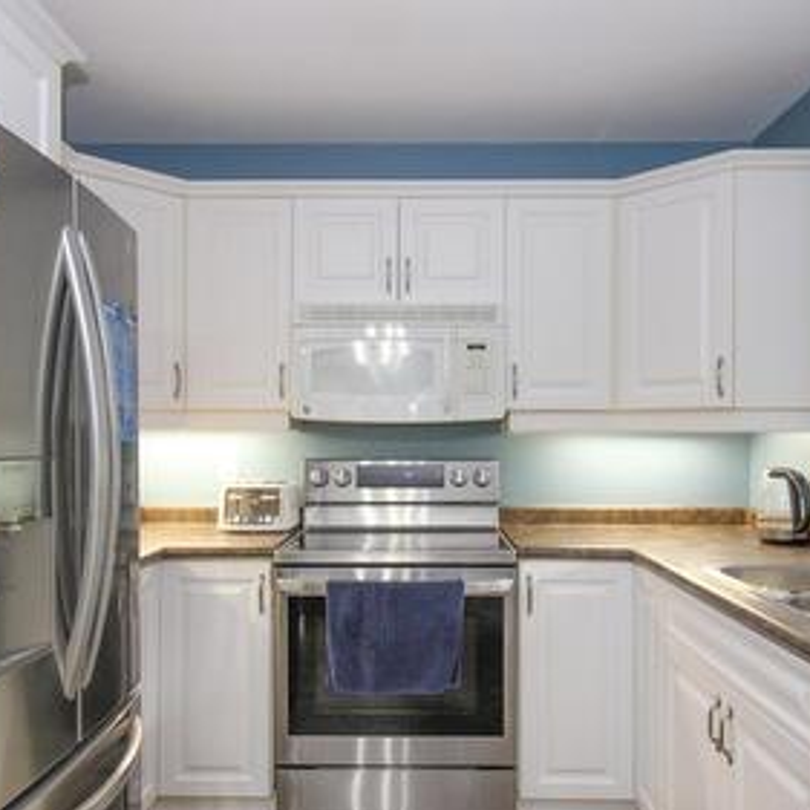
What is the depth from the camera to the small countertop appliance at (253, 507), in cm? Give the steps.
Edge pixels: (218, 508), (299, 508)
Physical span parallel to the image plane ≈ 29.9 cm
Span in pixels = 299 - 218 = 81 px
Focal length ≈ 800 px
Depth = focal length × physical span / span in pixels = 800 × 29.9 / 81 = 295.3 cm
